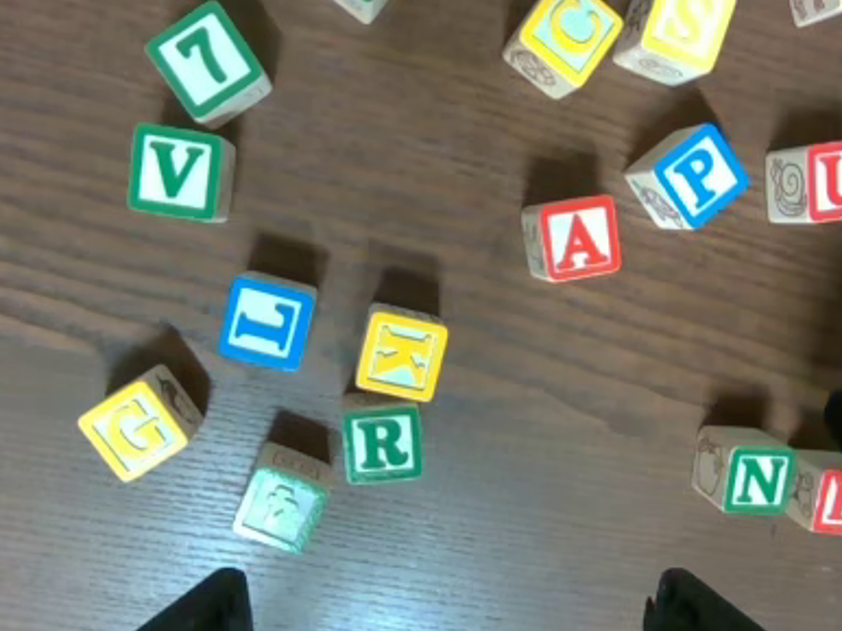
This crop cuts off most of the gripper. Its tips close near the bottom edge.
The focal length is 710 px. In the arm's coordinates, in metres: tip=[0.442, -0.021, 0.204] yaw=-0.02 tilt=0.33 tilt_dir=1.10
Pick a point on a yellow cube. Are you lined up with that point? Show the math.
Yellow cube: pixel (406, 335)
Where the gripper would land: (371, 372)
Error right in the picture: about 0.014 m
Error up in the picture: about 0.014 m
Picture right, in the arm's axes = (cos(yaw), sin(yaw)) = (cos(-0.02), sin(-0.02)) = (1.000, -0.020)
Picture up, in the arm's axes = (-sin(yaw), cos(yaw)) = (0.020, 1.000)
Move = error right * picture right + error up * picture up = 0.014 * (1.000, -0.020) + 0.014 * (0.020, 1.000) = (0.014, 0.014) m
Goal = tip + move = (0.442, -0.021) + (0.014, 0.014) = (0.456, -0.007) m
Length of the move = sqrt(0.014^2 + 0.014^2) = 0.01980 m
Lined up (within 0.02 m)? 0.01980 < 0.02, so yes
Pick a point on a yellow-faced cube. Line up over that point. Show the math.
Yellow-faced cube: pixel (683, 7)
Where the gripper would land: (371, 372)
Error right in the picture: about 0.115 m
Error up in the picture: about 0.135 m
Picture right, in the arm's axes = (cos(yaw), sin(yaw)) = (cos(-0.02), sin(-0.02)) = (1.000, -0.020)
Picture up, in the arm's axes = (-sin(yaw), cos(yaw)) = (0.020, 1.000)
Move = error right * picture right + error up * picture up = 0.115 * (1.000, -0.020) + 0.135 * (0.020, 1.000) = (0.118, 0.133) m
Goal = tip + move = (0.442, -0.021) + (0.118, 0.133) = (0.560, 0.112) m
Length of the move = sqrt(0.118^2 + 0.133^2) = 0.178 m
Lined up to begin with (within 0.02 m)? 0.178 >= 0.02, so no
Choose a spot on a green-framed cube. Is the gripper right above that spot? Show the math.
Green-framed cube: pixel (184, 160)
Where the gripper would land: (371, 372)
Error right in the picture: about -0.066 m
Error up in the picture: about 0.077 m
Picture right, in the arm's axes = (cos(yaw), sin(yaw)) = (cos(-0.02), sin(-0.02)) = (1.000, -0.020)
Picture up, in the arm's axes = (-sin(yaw), cos(yaw)) = (0.020, 1.000)
Move = error right * picture right + error up * picture up = -0.066 * (1.000, -0.020) + 0.077 * (0.020, 1.000) = (-0.064, 0.078) m
Goal = tip + move = (0.442, -0.021) + (-0.064, 0.078) = (0.378, 0.057) m
Length of the move = sqrt((-0.064)^2 + 0.078^2) = 0.101 m
Lined up (within 0.02 m)? 0.101 >= 0.02, so no
